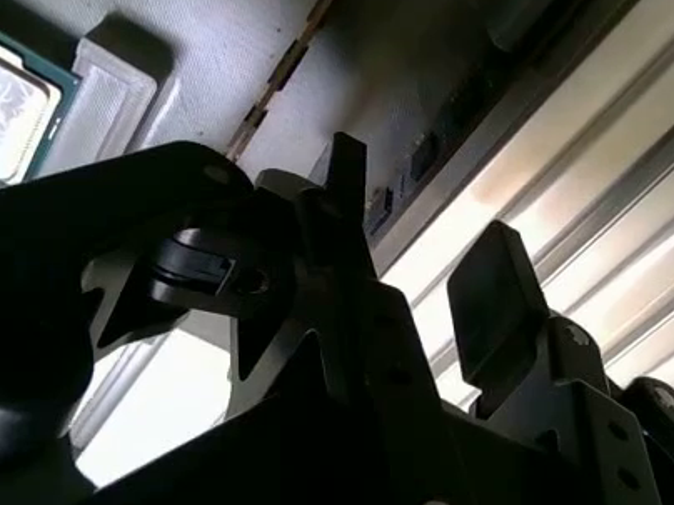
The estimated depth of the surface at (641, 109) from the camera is 156 mm.
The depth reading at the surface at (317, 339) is 94 mm.
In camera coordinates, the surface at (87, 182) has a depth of 97 mm.
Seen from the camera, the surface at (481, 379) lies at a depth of 127 mm.
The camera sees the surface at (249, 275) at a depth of 114 mm.
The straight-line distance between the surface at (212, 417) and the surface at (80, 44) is 136 mm.
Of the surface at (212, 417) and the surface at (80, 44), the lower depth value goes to the surface at (80, 44).
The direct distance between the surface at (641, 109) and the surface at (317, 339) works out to 110 mm.
